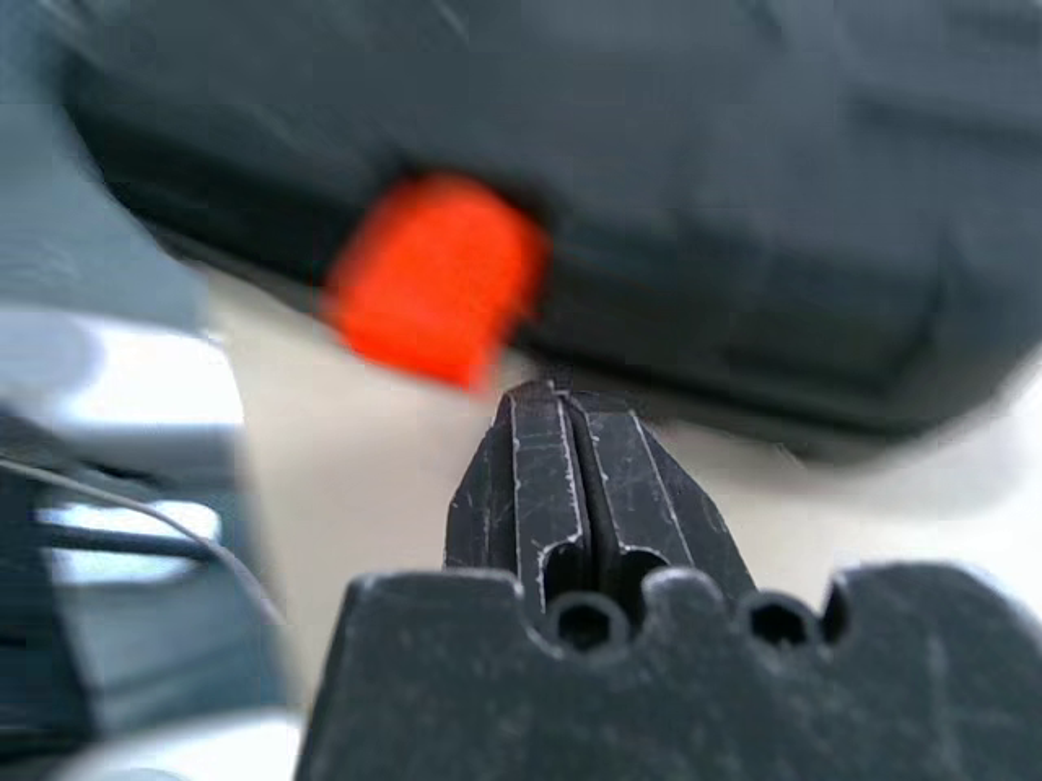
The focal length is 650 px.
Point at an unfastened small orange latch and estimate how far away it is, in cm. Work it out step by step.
Pixel: (432, 285)
Edges: (380, 362), (496, 195)
Span in the image = √((496 - 380)² + (362 - 195)²) = 203 px
True span ≈ 4.0 cm
Depth = focal length × true span / span in the image = 650 × 4.0 / 203 = 12.8 cm
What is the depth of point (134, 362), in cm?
40.3
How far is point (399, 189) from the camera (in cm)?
13.1
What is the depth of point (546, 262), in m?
0.123
